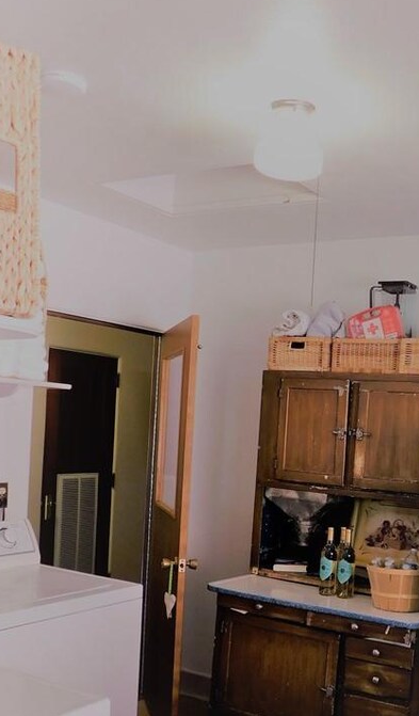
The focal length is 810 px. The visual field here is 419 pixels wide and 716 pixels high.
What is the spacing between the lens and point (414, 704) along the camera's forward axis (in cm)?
307

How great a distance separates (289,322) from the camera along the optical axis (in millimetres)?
3875

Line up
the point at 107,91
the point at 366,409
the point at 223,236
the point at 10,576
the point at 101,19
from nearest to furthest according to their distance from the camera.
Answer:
1. the point at 101,19
2. the point at 107,91
3. the point at 10,576
4. the point at 366,409
5. the point at 223,236

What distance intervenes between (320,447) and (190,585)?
133cm

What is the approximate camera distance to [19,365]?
2.76 m

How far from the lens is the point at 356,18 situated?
1945mm

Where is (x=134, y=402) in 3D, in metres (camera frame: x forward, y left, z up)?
(4.49, 0.41, -0.25)

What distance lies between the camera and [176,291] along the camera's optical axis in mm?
4611

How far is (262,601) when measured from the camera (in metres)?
3.42

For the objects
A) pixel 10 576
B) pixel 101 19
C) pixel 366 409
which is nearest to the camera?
pixel 101 19

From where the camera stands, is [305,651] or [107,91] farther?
[305,651]

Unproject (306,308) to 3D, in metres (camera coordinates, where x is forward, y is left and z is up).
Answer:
(4.28, -0.51, 0.25)

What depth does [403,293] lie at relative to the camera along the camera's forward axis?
3893 mm

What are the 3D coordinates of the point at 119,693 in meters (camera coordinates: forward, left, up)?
(2.93, 0.34, -1.24)

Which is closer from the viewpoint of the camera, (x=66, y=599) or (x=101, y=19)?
(x=101, y=19)

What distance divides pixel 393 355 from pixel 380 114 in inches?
50.9

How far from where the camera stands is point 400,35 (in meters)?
2.01

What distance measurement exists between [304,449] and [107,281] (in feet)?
4.18

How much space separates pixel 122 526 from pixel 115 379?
812 mm

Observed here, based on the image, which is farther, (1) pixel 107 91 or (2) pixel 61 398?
(2) pixel 61 398

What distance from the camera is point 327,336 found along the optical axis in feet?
12.4

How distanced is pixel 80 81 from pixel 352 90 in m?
0.76

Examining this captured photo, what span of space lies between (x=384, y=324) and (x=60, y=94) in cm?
177
